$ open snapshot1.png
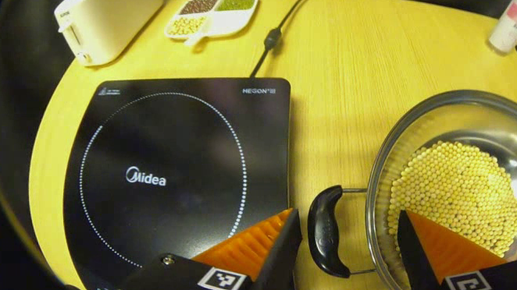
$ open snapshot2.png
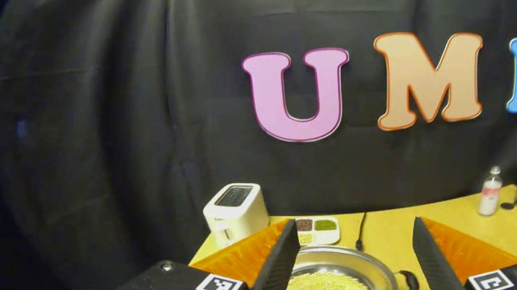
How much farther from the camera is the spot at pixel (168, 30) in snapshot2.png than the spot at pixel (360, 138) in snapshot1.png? 54.5 cm.
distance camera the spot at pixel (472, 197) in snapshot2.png 62.9 cm.
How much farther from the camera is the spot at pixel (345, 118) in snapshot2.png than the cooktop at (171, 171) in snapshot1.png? 45.9 cm.
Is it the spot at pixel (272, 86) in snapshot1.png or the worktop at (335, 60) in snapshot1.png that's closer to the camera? The spot at pixel (272, 86) in snapshot1.png.
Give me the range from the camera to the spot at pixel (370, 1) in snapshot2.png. 55.7 cm.
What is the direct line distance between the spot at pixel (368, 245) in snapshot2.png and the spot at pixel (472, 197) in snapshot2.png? 45.1 cm.
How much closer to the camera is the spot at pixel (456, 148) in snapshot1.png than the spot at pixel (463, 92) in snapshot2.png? 32.8 cm.
